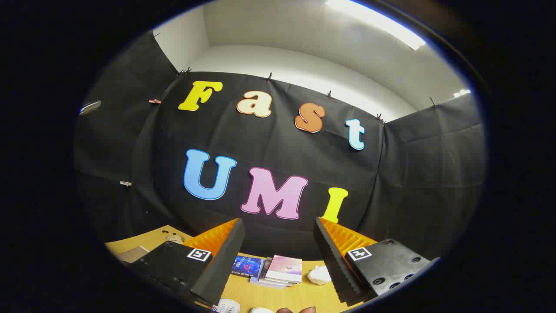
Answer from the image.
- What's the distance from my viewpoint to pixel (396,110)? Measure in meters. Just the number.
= 1.259
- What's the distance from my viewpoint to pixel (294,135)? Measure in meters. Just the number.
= 0.888
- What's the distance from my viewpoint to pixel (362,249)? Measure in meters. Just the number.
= 0.061
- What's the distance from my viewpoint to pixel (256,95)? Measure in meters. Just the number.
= 0.917
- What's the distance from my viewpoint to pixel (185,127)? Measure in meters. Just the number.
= 0.812
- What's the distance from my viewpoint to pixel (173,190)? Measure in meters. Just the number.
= 0.748
